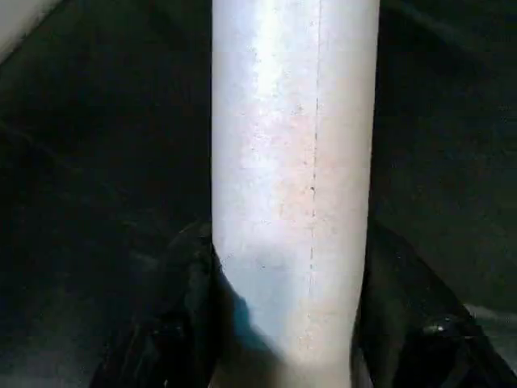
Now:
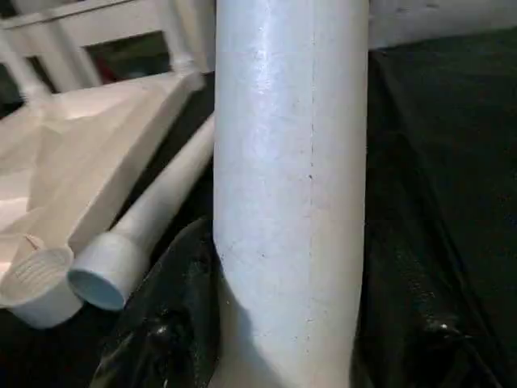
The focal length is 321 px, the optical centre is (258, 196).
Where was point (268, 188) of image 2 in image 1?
moved
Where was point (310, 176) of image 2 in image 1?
moved
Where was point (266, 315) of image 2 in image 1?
moved
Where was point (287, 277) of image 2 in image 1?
moved
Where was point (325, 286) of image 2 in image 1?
moved
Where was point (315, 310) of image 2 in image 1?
moved
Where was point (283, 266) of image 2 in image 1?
moved
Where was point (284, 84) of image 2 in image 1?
moved
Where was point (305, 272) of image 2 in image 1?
moved
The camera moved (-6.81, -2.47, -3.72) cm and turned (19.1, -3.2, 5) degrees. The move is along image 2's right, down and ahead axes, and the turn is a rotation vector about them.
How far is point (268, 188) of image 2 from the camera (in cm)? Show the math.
Match in image 1: it moved, so can't triangulate
Depth ≈ 7.5 cm
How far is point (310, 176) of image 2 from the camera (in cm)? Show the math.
Match in image 1: it moved, so can't triangulate
Depth ≈ 7.5 cm
